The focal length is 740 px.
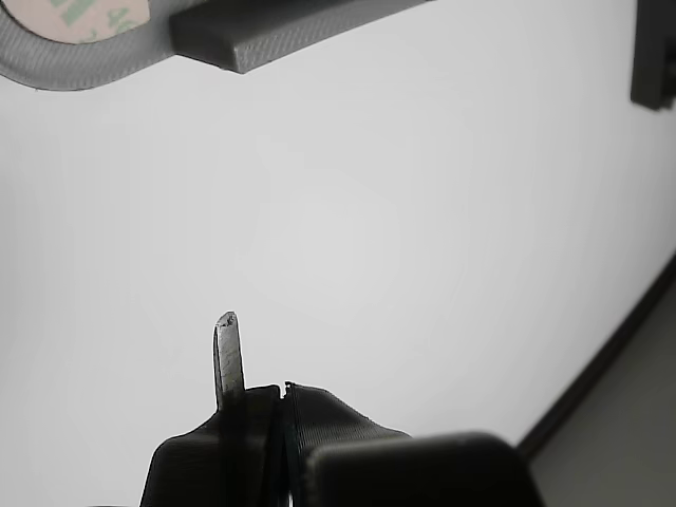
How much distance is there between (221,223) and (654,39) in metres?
0.371

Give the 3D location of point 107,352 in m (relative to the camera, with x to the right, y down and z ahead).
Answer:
(-0.062, 0.021, 0.175)

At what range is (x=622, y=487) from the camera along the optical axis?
2.108 feet

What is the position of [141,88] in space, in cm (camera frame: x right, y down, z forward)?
(-4.7, -4.1, 15.3)

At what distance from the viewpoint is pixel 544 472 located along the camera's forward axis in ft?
2.193

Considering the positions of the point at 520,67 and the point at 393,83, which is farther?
the point at 520,67

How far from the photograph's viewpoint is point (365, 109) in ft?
0.756

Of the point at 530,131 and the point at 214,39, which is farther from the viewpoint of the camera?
the point at 530,131

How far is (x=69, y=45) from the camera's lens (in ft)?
0.389

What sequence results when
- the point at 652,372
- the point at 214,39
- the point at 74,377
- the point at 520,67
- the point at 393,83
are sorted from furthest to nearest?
the point at 652,372
the point at 520,67
the point at 393,83
the point at 74,377
the point at 214,39

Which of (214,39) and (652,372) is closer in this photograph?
(214,39)

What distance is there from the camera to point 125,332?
0.179 m

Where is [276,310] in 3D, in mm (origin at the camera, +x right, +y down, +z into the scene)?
(-23, 13, 232)

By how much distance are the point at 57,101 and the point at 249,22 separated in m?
0.044

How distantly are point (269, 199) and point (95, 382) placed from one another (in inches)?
2.84

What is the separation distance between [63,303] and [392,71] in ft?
0.447

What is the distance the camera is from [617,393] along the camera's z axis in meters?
0.717

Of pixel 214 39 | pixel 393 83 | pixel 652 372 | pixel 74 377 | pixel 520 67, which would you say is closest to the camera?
pixel 214 39

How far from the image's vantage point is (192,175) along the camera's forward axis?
0.579 feet

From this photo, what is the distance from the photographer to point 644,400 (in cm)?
70.5

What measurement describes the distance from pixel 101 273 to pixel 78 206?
0.066 ft

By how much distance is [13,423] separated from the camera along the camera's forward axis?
0.513 ft

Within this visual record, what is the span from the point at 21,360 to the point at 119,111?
0.202 ft
